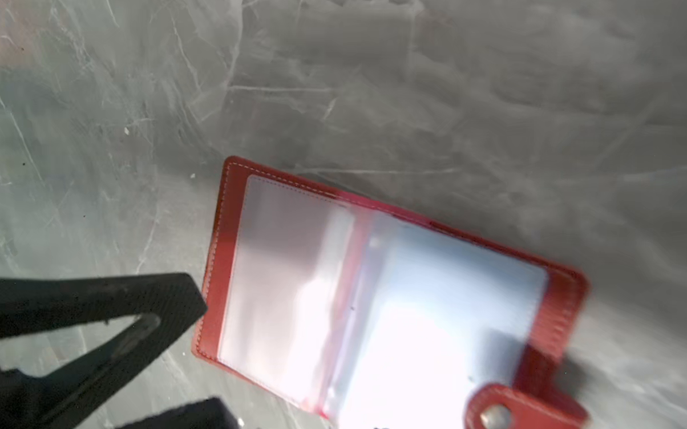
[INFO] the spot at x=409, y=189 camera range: 6.5 inches
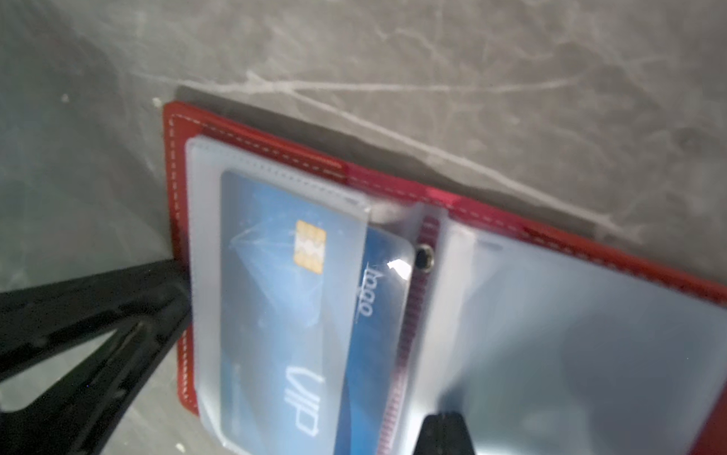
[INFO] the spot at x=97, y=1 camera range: 4.7 inches
